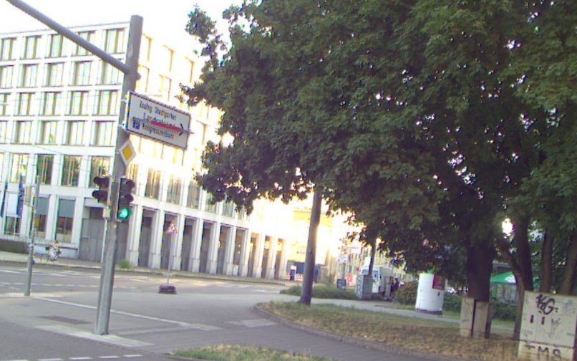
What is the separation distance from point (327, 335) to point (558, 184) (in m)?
7.30

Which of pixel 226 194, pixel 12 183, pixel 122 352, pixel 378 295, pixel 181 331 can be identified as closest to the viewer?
pixel 122 352

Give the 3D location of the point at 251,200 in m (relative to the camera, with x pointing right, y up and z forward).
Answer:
(-0.99, -0.50, 18.70)

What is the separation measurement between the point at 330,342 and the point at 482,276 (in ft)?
21.4

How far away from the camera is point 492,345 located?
704 inches

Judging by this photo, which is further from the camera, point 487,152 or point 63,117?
point 63,117

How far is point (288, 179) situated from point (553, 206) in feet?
19.3

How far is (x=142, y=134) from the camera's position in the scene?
1450 cm

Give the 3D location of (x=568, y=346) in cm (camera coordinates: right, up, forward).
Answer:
(611, -352, 1574)

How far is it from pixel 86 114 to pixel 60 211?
9.85 metres

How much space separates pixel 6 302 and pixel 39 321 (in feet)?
10.7

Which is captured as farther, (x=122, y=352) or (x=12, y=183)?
(x=12, y=183)

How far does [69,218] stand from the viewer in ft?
230

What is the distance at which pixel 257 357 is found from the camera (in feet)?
42.9

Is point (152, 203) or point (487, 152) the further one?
point (152, 203)

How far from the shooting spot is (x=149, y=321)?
57.2 feet

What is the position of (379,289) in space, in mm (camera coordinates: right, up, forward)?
(6756, -7912, 53567)

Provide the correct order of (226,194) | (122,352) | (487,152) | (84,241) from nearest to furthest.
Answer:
(122,352) → (487,152) → (226,194) → (84,241)

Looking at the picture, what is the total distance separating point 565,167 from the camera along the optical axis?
1322cm

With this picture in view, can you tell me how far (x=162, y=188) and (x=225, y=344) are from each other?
61801 millimetres

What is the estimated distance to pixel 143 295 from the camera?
89.0 feet

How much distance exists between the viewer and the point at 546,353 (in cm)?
1590

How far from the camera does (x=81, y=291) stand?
2540 centimetres
